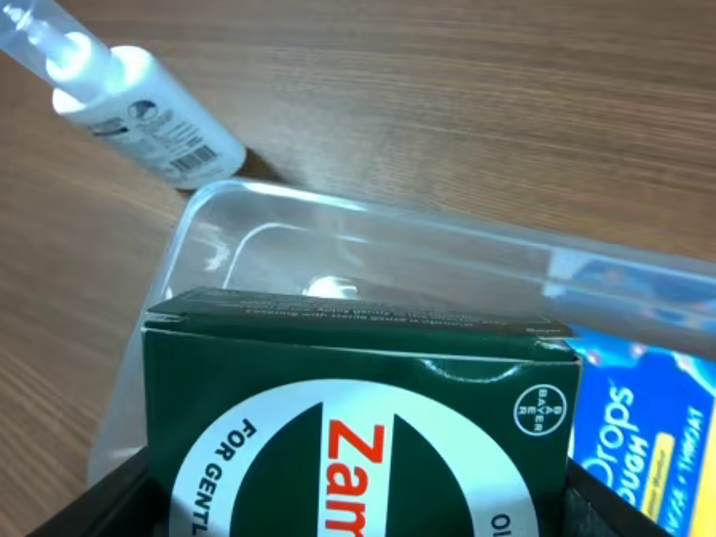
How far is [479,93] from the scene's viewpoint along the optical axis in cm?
28.9

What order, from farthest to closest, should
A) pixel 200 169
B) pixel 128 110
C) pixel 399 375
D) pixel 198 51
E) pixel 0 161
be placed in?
pixel 0 161
pixel 198 51
pixel 200 169
pixel 128 110
pixel 399 375

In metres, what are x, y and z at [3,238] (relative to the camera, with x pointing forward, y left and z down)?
(0.390, 0.267, -0.023)

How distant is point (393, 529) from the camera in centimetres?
7.3

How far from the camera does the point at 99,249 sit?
353 mm

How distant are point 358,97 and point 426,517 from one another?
0.281 meters

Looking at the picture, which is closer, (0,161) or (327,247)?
(327,247)

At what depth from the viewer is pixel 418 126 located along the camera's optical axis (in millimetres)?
296

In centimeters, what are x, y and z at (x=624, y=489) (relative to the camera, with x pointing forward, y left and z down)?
(18.3, -9.6, 8.0)

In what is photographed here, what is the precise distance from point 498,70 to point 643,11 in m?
0.078

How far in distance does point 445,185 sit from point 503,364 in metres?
0.222

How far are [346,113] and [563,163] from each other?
0.130 metres

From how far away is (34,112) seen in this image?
420 mm

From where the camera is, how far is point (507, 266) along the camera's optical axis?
257mm

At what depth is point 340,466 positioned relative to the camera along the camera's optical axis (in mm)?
71

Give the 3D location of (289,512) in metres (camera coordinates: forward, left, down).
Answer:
(0.073, 0.010, 0.035)

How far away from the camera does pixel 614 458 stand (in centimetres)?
18.7

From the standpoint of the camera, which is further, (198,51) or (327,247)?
(198,51)

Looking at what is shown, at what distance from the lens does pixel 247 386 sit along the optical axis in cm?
7.1

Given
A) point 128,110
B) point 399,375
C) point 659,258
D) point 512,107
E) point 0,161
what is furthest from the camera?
point 0,161

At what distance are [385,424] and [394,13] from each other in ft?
1.029

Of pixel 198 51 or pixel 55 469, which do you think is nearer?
pixel 55 469

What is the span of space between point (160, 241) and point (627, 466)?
11.32 inches
